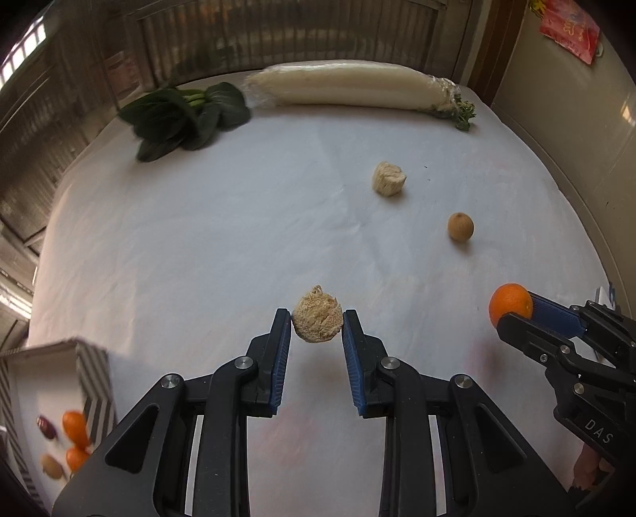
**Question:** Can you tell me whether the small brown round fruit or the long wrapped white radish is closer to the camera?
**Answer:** The small brown round fruit

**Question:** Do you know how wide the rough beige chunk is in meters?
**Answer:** 0.025m

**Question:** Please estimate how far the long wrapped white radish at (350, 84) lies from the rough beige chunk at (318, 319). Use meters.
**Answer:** 0.291m

